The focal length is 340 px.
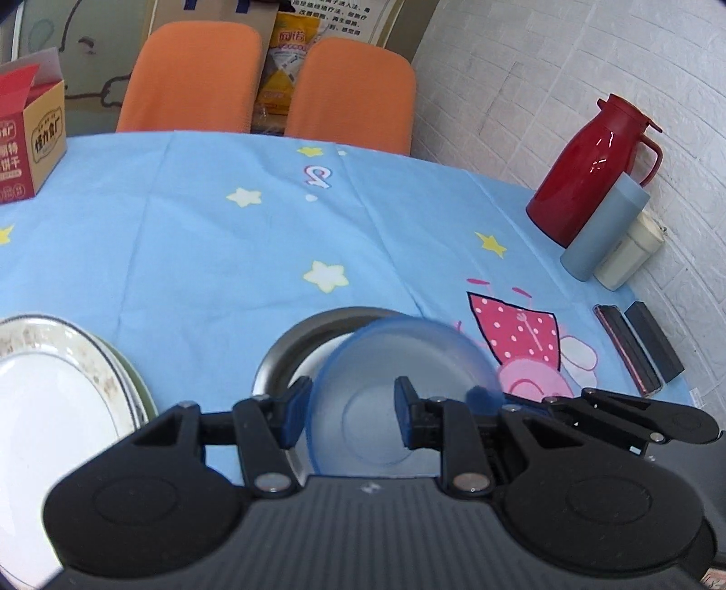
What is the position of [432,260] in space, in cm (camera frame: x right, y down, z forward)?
(6.0, -4.5, 35.2)

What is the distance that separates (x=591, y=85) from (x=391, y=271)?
650 millimetres

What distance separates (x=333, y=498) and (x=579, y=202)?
59.0 cm

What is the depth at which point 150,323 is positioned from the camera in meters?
0.20

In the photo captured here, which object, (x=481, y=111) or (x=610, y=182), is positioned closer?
(x=610, y=182)

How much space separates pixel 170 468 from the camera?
0.06 meters

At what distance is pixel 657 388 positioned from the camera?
0.34 metres

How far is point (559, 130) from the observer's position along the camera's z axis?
602mm

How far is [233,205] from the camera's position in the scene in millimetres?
308

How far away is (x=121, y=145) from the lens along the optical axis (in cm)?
31.8

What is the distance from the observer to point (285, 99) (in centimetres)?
100.7

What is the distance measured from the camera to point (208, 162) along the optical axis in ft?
1.13

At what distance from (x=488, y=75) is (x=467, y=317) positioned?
84.5 centimetres

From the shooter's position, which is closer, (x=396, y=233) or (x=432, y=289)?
(x=432, y=289)

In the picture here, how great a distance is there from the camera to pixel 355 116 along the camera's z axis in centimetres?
83.9

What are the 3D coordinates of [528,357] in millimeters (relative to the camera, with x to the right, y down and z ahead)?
(148, 53, 301)

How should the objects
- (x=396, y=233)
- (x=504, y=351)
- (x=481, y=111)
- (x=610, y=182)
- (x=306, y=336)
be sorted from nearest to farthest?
(x=306, y=336)
(x=504, y=351)
(x=396, y=233)
(x=610, y=182)
(x=481, y=111)

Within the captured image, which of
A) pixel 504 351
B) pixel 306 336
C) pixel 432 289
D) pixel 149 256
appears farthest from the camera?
pixel 432 289

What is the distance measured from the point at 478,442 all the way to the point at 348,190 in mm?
363

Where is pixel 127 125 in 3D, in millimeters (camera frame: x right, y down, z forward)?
(-627, -446, 591)

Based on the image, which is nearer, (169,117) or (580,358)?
(580,358)

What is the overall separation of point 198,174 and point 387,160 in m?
0.29

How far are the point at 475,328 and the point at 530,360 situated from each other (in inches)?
2.56
